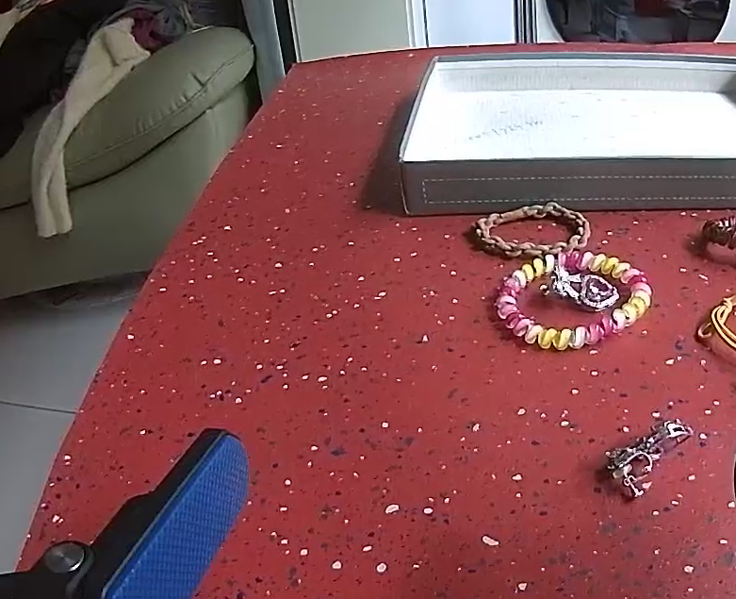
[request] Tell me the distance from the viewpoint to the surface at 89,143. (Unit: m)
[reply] 0.982
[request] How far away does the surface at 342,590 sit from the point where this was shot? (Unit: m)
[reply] 0.175
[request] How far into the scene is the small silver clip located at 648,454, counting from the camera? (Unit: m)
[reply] 0.181
